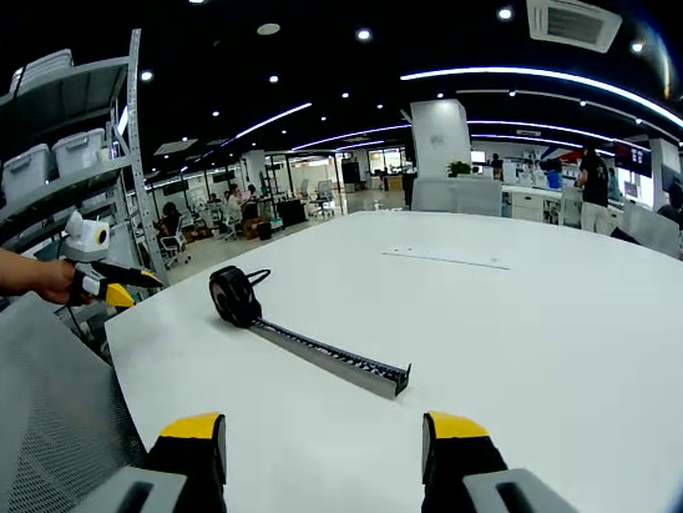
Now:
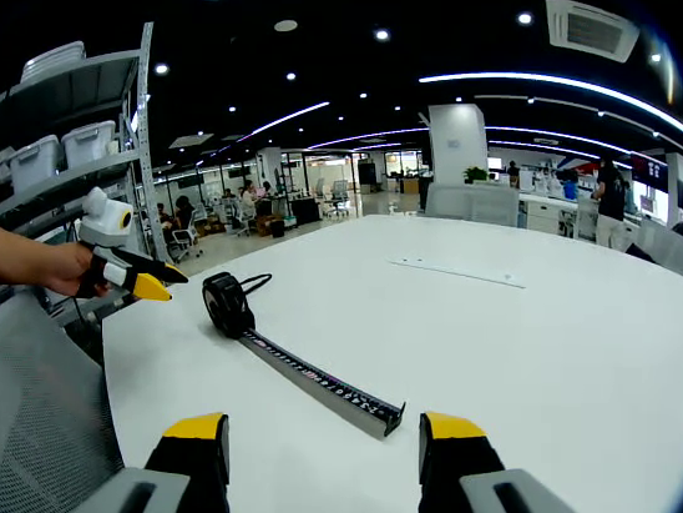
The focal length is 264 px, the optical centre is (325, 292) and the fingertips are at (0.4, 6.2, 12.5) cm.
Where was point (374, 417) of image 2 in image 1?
[383, 379]
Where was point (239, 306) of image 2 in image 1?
[247, 296]
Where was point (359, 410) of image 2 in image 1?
[368, 375]
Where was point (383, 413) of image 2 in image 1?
[391, 375]
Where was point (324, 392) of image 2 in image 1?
[335, 366]
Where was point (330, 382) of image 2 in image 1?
[342, 355]
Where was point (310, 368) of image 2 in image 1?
[321, 346]
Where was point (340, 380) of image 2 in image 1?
[348, 354]
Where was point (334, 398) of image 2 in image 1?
[345, 369]
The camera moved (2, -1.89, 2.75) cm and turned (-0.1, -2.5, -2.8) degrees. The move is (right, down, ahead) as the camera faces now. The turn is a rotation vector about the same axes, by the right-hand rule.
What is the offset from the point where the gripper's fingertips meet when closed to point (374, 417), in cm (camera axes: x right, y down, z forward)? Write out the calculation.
In image 1: (383, 379)
Lens distortion: too large to triangulate
Depth by eye: about 19.1 cm
Right of the camera: about 3.9 cm
Down from the camera: about 9.9 cm
From the fingertips = (right, down, depth) - fingertips = (3.9, 9.9, 19.1) - (0.4, 6.2, 12.5) = (3.5, 3.7, 6.6) cm
Between the fingers? no
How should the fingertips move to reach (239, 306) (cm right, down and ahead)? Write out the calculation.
In image 1: (247, 296)
Lens distortion: small
Without the rotation = (247, 296) rotated by (0.1, 2.5, 2.8) degrees = (259, 292)
Shift in x = 259 - 239 = 20 px
Pixels from centre = 259 - 325 = -66 px
Depth = (focal length * move right - pixels from centre * move ahead) / shift = (264 * 2 - (-66) * 2.75) / 20 = (528 - (-181.5)) / 20 = 709.5 / 20 = 35.5 cm
Right of the camera: about -11.9 cm
Down from the camera: about 1.9 cm
From the fingertips = (right, down, depth) - fingertips = (-11.9, 1.9, 35.5) - (0.4, 6.2, 12.5) = (-12.3, -4.3, 23.0) cm
Between the fingers? no
